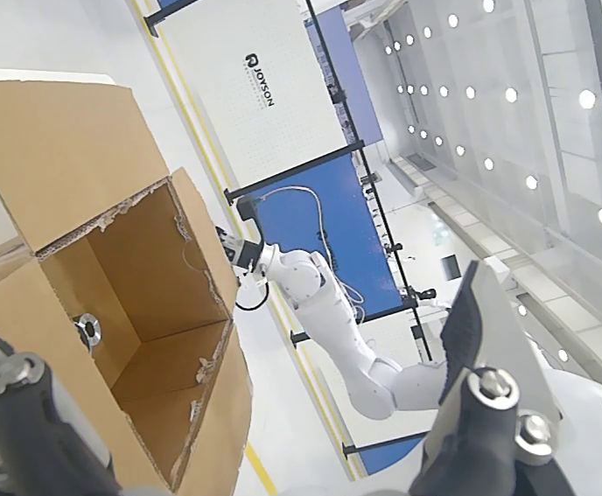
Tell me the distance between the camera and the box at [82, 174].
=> approximately 35 centimeters
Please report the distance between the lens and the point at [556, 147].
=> approximately 606 centimeters
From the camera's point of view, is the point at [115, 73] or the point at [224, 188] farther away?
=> the point at [224, 188]
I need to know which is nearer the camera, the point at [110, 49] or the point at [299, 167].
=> the point at [110, 49]
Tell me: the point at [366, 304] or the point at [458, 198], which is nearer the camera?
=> the point at [366, 304]
